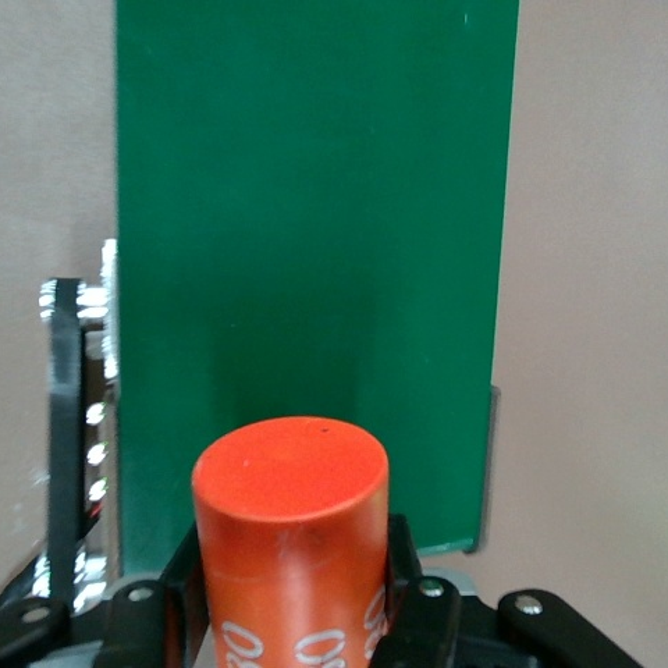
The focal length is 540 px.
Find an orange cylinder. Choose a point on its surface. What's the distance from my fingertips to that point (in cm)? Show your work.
Where the fingertips would meet: at (301, 544), depth ≈ 16.4 cm
Orange cylinder: at (290, 490), depth ≈ 11.7 cm
Ahead = object depth - fingertip depth = 11.7 - 16.4 = -4.7 cm
Right of the fingertips ≈ 0.0 cm
Down from the fingertips ≈ -3.0 cm
Distance = √(ahead² + right² + down²) = √((-4.7)² + 0.0² + (-3.0)²) = 5.6 cm
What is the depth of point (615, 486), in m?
0.361
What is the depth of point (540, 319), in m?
0.325
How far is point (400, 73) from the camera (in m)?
0.202
